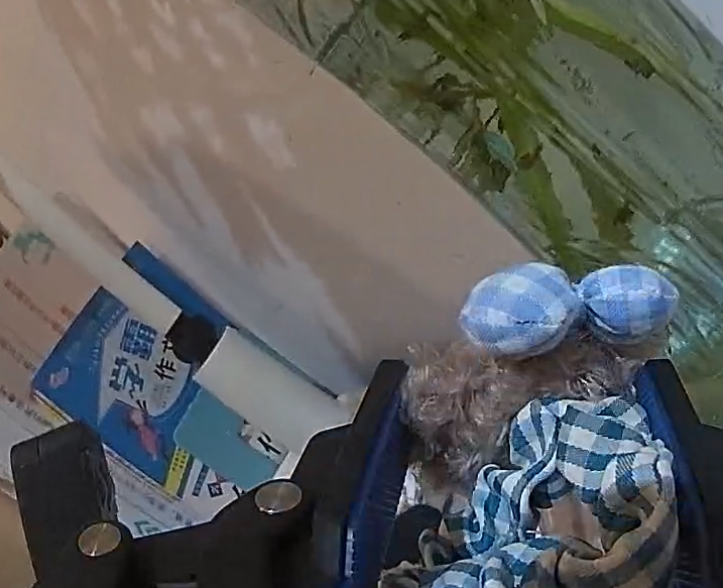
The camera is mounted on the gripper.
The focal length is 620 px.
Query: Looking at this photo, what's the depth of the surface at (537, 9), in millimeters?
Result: Roughly 136 mm.
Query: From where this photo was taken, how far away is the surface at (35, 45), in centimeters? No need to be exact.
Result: Roughly 37 cm.
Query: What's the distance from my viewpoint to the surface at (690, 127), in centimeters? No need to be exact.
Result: Roughly 14 cm.
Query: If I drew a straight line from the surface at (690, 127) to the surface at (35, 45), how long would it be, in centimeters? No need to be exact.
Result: Roughly 42 cm.
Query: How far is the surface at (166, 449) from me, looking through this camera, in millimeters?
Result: Roughly 456 mm.
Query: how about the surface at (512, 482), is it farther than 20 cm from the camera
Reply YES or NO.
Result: NO.
